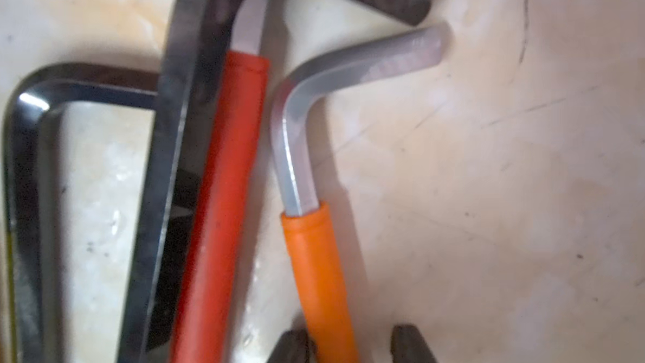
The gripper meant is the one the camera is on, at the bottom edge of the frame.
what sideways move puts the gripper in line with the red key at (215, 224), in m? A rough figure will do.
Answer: 0.03m to the left, approximately.
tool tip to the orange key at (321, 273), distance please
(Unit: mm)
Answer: I estimate 28mm.
